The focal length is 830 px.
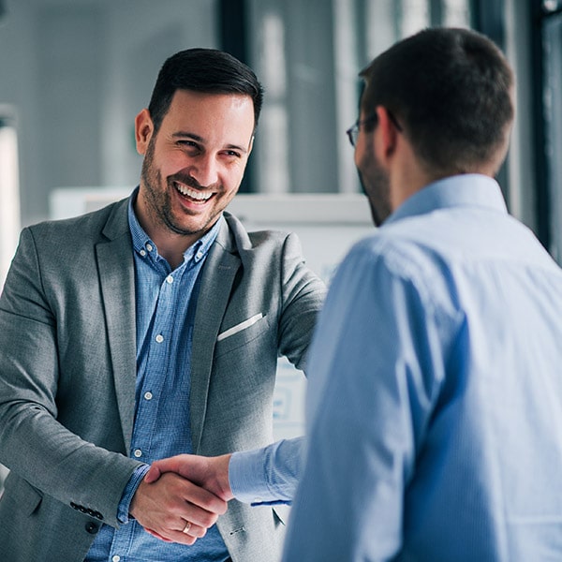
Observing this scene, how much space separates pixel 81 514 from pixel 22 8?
4.10 meters

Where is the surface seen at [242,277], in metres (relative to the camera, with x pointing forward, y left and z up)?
(1.64, 0.08, 0.01)

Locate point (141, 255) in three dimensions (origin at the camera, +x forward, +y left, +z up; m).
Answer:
(1.64, 0.27, 0.05)

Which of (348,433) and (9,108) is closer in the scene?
(348,433)

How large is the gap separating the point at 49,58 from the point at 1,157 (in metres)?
0.73

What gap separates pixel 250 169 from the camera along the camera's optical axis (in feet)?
14.6

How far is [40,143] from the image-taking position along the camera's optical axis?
483cm

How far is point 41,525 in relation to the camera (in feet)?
4.98

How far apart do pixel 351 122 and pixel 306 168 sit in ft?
1.10

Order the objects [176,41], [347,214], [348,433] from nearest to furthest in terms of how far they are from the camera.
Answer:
[348,433], [347,214], [176,41]

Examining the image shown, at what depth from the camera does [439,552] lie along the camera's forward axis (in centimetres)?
86

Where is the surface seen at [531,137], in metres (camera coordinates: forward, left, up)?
(3.70, -1.11, 0.64)

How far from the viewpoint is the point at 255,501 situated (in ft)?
4.59

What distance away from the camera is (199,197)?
1.65 m

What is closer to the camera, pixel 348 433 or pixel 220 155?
pixel 348 433

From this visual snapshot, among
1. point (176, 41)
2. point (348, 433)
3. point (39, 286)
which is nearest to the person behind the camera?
point (348, 433)

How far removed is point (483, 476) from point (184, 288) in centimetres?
90

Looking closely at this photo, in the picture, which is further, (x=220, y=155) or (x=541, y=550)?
(x=220, y=155)

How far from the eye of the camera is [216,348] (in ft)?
5.16

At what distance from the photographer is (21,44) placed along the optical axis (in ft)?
16.0

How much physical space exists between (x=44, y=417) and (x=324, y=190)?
121 inches

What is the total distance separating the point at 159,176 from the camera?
1.65 meters

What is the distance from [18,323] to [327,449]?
0.87 meters
